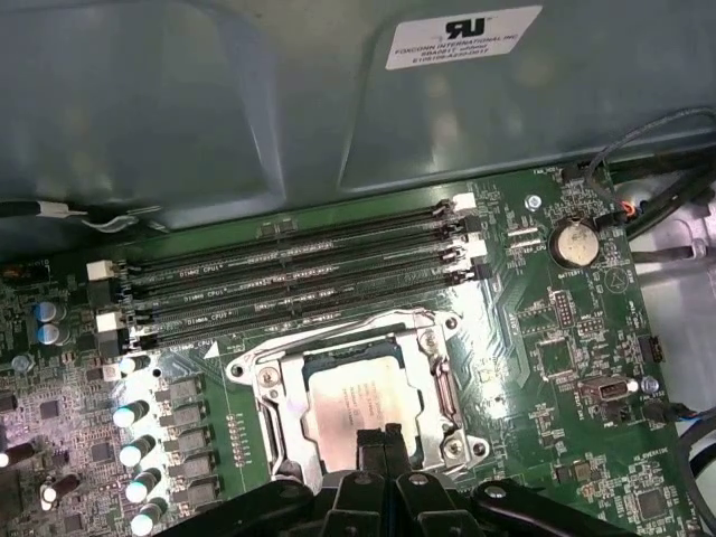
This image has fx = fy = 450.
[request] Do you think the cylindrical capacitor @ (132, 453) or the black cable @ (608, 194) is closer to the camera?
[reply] The cylindrical capacitor
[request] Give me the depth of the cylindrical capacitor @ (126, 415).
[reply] 17cm
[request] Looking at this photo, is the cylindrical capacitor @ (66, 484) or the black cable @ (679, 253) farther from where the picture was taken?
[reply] The black cable
